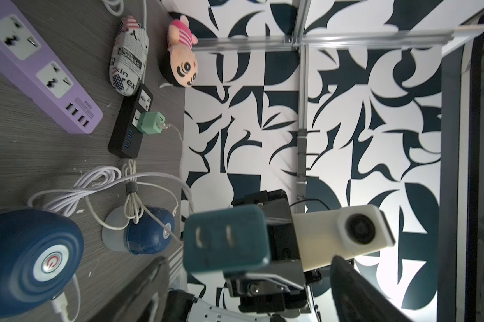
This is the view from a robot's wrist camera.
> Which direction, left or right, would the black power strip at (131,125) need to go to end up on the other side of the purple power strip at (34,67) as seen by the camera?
left
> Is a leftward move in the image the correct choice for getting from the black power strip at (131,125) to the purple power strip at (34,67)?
yes
